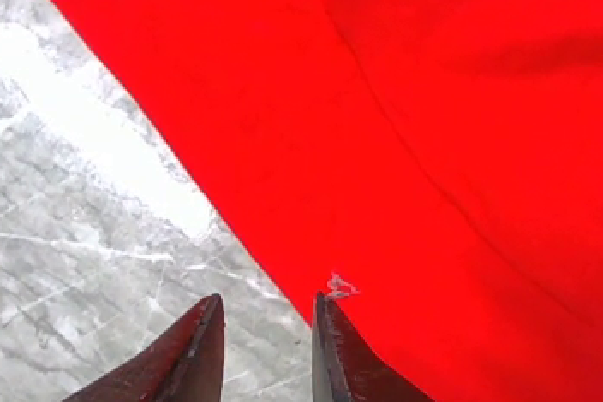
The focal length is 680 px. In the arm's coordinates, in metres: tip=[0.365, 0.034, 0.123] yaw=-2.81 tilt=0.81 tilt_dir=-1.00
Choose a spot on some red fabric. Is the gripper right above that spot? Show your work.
Red fabric: pixel (490, 72)
Where the gripper would land: (345, 254)
Offset right in the picture: about 0.049 m
Offset up in the picture: about 0.063 m
Picture right, in the arm's axes = (cos(yaw), sin(yaw)) = (cos(-2.81), sin(-2.81)) = (-0.946, -0.326)
Picture up, in the arm's axes = (-sin(yaw), cos(yaw)) = (0.326, -0.946)
Move = offset right * picture right + offset up * picture up = 0.049 * (-0.946, -0.326) + 0.063 * (0.326, -0.946) = (-0.026, -0.076) m
Goal = tip + move = (0.365, 0.034) + (-0.026, -0.076) = (0.339, -0.042) m
Length of the move = sqrt((-0.026)^2 + (-0.076)^2) = 0.080 m
Lined up (within 0.02 m)? 0.080 >= 0.02, so no
